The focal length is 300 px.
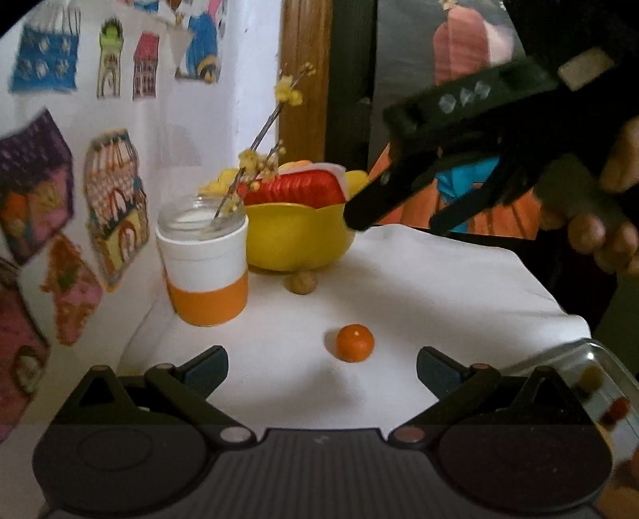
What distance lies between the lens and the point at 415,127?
0.280ft

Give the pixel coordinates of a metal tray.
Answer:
(599, 359)

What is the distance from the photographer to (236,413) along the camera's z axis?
7.39 inches

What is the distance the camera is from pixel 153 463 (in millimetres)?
44

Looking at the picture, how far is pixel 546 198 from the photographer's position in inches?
4.81

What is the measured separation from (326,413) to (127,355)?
15.8cm

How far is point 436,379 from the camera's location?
0.381 ft

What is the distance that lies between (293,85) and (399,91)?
448 millimetres

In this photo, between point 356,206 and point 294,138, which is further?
point 294,138

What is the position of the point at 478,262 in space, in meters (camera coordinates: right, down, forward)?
(0.245, -0.024, 0.417)

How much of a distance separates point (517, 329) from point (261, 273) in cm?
30.9

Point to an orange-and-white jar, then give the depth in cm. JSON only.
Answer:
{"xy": [205, 266], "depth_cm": 22.8}

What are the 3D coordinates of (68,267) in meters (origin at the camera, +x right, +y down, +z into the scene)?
(-0.140, -0.005, 0.119)

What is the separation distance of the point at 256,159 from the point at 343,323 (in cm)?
17.4

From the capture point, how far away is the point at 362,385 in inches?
8.61

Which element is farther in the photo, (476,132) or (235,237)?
(235,237)

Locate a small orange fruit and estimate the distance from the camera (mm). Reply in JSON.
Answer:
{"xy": [354, 342], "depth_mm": 232}

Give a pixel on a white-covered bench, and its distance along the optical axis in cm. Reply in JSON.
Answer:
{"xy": [439, 288], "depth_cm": 34.6}

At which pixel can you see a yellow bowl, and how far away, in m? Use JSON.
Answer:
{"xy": [298, 236], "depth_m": 0.295}

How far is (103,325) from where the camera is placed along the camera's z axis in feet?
0.503

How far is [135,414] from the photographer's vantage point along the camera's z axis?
2.41 inches

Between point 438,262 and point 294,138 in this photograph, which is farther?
point 294,138

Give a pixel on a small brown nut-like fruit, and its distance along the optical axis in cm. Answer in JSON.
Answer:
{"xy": [302, 282], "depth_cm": 31.3}
